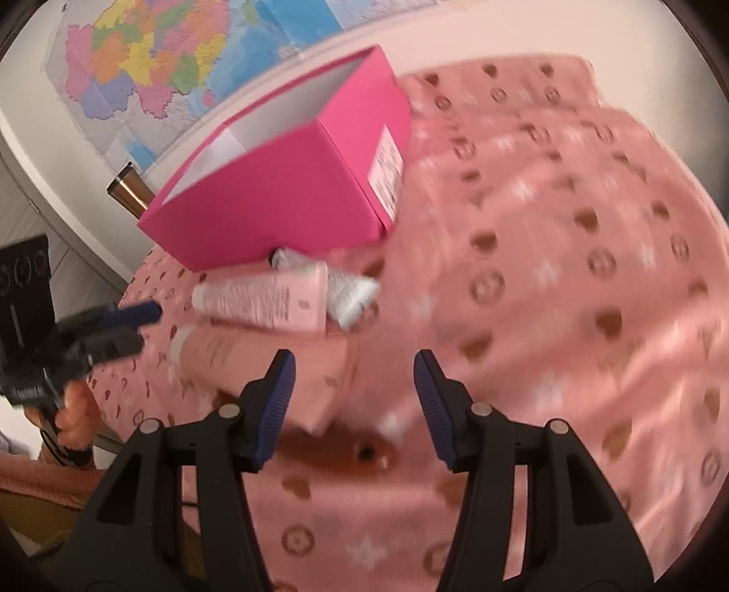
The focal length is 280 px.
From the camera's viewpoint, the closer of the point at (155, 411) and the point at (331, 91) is the point at (155, 411).
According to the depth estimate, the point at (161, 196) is 30 cm from the camera.
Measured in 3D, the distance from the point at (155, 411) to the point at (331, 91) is 44 cm.
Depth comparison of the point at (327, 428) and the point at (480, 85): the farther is the point at (480, 85).
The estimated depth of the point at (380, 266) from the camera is 19 cm.
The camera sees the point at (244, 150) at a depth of 43 cm.
